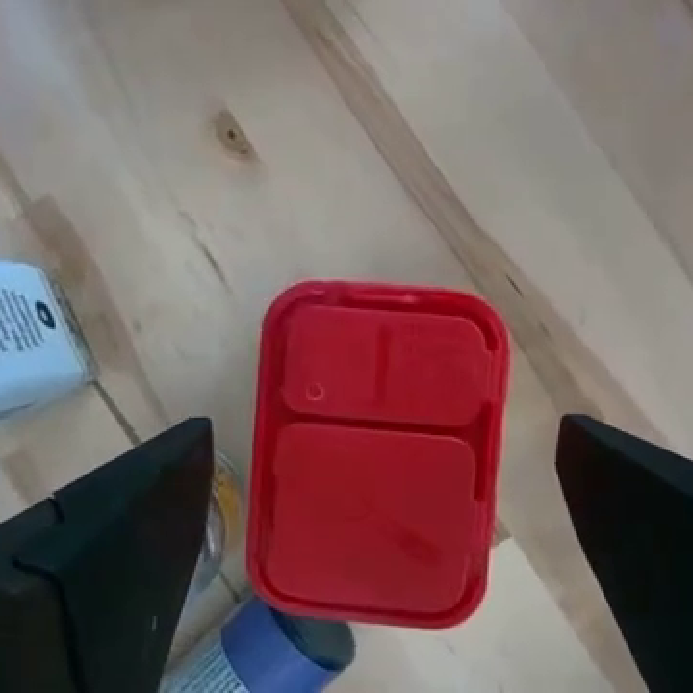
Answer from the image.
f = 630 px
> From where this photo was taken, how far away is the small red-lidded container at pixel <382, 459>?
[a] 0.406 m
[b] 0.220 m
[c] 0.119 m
c
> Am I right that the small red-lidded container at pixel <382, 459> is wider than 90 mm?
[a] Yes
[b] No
b
